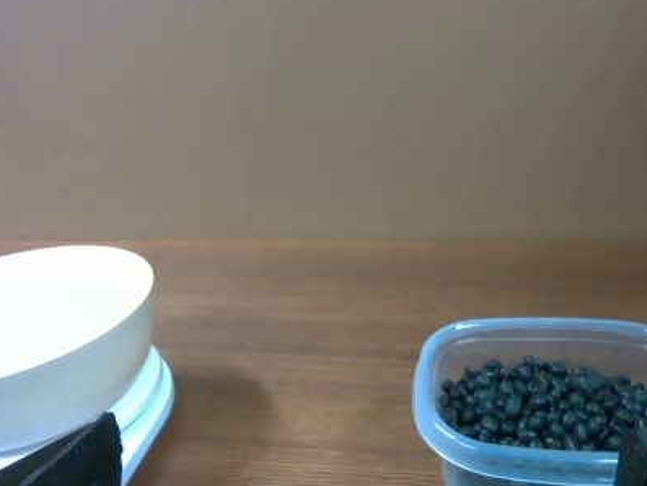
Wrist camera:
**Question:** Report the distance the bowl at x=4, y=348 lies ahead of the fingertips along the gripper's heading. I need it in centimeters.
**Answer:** 23.8

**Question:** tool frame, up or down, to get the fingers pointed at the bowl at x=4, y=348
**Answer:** down

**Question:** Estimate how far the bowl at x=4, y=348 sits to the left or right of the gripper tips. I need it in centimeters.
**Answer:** left by 26.7

